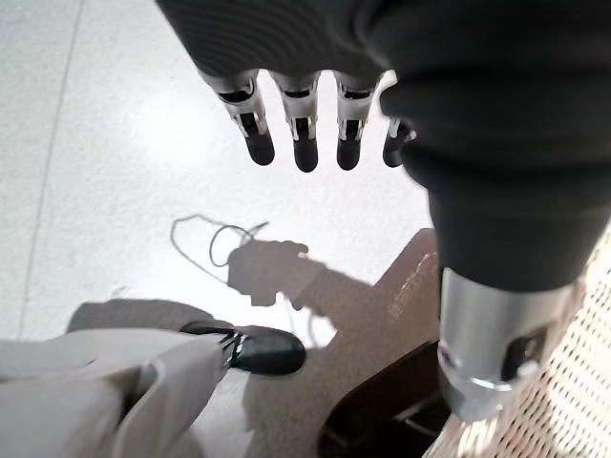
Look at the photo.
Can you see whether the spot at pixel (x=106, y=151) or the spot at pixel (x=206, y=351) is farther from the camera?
The spot at pixel (x=106, y=151).
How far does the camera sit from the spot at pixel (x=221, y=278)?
About 483 millimetres.
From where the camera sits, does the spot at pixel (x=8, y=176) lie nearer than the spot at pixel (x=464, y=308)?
No.
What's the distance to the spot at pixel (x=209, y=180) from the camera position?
About 499 millimetres.
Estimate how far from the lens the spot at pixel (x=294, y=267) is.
About 509 millimetres.
